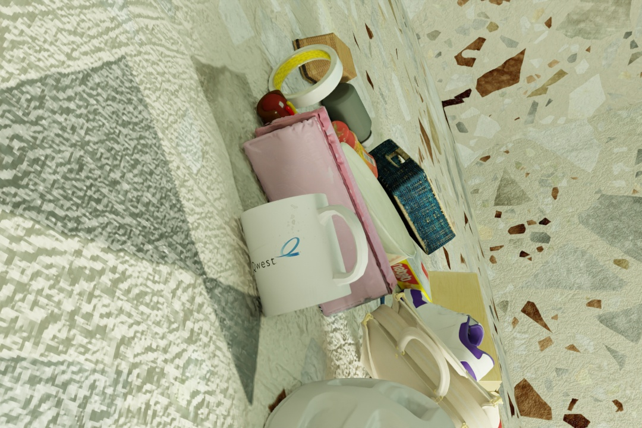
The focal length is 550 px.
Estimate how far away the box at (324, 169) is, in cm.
60.7
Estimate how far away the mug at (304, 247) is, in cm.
50.4
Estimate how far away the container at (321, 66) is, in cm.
85.9
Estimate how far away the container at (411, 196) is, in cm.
102.4
